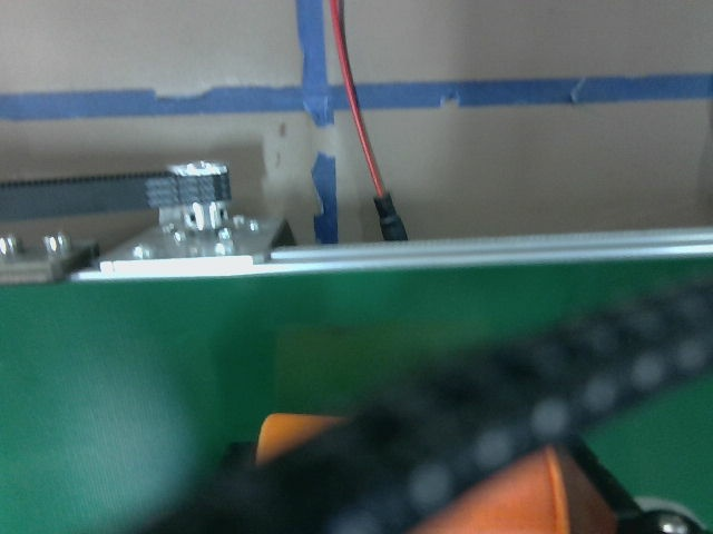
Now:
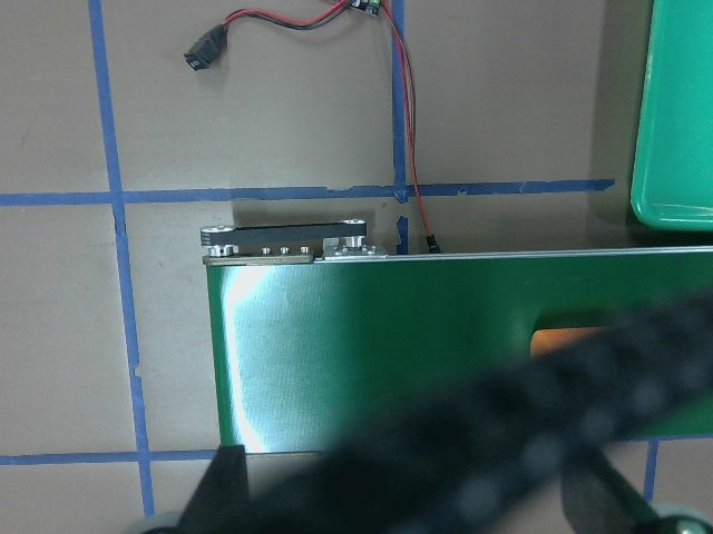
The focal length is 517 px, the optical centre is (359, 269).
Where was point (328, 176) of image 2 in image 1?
[153, 65]
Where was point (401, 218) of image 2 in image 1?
[322, 159]
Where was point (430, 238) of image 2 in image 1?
[382, 202]
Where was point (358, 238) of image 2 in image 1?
[210, 209]
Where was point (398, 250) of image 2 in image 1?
[317, 228]
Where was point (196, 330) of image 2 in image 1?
out of view
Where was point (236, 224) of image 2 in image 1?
out of view
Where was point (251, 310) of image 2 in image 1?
out of view
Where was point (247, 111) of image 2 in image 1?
out of view
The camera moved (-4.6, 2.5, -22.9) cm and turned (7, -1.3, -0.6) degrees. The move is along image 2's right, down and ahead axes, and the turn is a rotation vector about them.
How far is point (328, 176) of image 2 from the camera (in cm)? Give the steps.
In image 1: (153, 65)
Lens distortion: small
With the camera's turn undone = (153, 65) rotated by (-7, 1.3, 0.6) degrees = (176, 134)
Shift in x = 176 - 328 = -152 px
Pixels from centre = 176 - 359 = -183 px
Depth = (focal length · move right - pixels from centre · move ahead) / shift = (517 · (-4.6) - (-183) · (-22.9)) / (-152) = (-2378.2 - 4190.7) / (-152) = -6568.9 / (-152) = 43.2 cm
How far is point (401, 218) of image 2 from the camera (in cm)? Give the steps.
In image 1: (322, 159)
Lens distortion: small
With the camera's turn undone = (322, 159) rotated by (-7, 1.3, 0.6) degrees = (335, 223)
Shift in x = 335 - 401 = -66 px
Pixels from centre = 335 - 359 = -24 px
Depth = (focal length · move right - pixels from centre · move ahead) / shift = (517 · (-4.6) - (-24) · (-22.9)) / (-66) = (-2378.2 - 549.6) / (-66) = -2927.8 / (-66) = 44.4 cm
